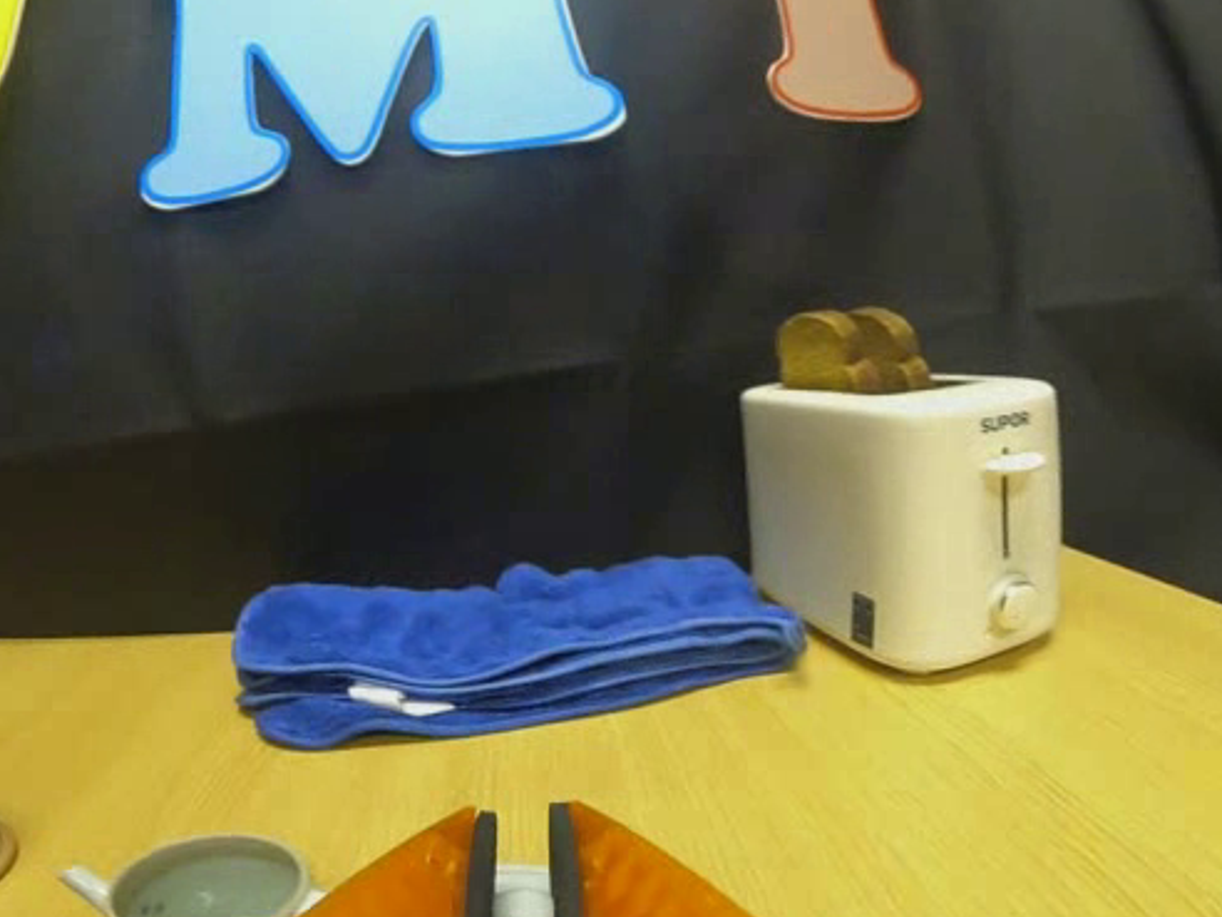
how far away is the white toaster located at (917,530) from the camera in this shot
Approx. 37.4 cm
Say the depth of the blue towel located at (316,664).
Approx. 44.4 cm
